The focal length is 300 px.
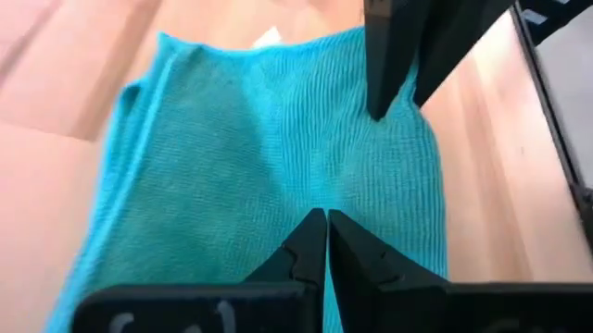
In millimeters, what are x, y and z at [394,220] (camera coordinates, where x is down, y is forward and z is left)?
(19, 110, -35)

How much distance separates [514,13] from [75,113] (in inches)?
16.37

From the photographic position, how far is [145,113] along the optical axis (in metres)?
0.134

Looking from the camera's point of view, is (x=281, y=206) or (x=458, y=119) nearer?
(x=281, y=206)

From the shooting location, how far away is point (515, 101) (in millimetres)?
258

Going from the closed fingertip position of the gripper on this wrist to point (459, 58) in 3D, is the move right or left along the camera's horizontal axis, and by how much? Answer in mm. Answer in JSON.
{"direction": "right", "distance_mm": 41}

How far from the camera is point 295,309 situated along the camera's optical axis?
0.116 feet

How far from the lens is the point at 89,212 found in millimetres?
120

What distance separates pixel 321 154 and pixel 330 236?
4.6 centimetres

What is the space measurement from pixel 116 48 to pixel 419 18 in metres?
0.146

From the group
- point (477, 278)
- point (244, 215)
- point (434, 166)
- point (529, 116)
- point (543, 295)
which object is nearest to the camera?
point (543, 295)

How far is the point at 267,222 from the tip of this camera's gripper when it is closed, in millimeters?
34

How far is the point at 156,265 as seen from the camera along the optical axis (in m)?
0.112

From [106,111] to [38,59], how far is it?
3.9cm

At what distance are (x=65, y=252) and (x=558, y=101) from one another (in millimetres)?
387

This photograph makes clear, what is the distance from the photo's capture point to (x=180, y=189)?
0.410 ft

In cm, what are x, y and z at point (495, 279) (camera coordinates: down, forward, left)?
(6.5, 17.4, -11.5)

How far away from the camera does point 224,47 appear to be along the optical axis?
6.96 inches

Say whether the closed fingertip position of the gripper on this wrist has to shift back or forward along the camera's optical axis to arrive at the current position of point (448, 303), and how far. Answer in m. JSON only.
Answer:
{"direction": "back", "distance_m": 0.074}

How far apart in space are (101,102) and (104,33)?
1.68 inches

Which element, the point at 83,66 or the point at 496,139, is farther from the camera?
the point at 496,139

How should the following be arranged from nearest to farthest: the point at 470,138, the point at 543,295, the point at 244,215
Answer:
the point at 543,295 < the point at 244,215 < the point at 470,138

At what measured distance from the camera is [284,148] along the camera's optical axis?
140 millimetres

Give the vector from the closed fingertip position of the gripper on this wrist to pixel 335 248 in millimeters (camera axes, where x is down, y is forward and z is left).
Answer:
(4, -23, -1)

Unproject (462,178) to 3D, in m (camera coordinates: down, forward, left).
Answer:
(0.006, 0.198, -0.109)

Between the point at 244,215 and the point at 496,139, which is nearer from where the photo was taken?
the point at 244,215

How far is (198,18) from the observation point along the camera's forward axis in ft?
0.588
